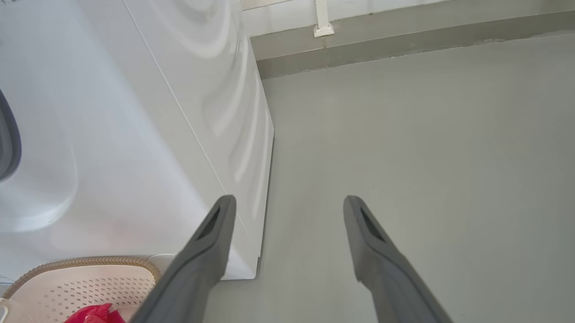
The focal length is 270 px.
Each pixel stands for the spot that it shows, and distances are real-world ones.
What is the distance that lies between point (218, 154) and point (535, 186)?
59.5 cm

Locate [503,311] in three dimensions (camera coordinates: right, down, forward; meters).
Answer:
(0.316, 0.220, 0.378)

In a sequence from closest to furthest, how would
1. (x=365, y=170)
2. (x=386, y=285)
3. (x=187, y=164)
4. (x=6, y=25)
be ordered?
(x=386, y=285) < (x=6, y=25) < (x=187, y=164) < (x=365, y=170)

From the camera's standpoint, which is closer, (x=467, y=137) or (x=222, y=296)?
(x=222, y=296)

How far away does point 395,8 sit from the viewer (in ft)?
3.804

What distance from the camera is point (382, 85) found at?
2.953 ft

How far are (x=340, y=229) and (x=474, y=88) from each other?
596 mm

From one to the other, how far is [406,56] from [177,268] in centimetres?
111.5

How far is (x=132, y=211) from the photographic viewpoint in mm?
330

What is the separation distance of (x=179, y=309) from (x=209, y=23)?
1.410ft

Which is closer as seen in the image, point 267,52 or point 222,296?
point 222,296

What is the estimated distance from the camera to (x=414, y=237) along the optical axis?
492 millimetres

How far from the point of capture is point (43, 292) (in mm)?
432

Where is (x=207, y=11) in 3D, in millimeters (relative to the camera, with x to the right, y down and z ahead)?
(-115, -215, 402)

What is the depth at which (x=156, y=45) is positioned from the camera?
0.855 ft

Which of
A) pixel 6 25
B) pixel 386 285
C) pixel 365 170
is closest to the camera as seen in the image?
pixel 386 285

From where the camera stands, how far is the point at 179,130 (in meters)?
0.286

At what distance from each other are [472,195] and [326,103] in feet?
1.613

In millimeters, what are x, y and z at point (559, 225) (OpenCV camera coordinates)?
(468, 110, 453)

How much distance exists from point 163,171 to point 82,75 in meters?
0.108

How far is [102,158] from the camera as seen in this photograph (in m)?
0.268

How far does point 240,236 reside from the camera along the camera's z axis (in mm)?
417

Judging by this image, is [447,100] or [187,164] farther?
[447,100]
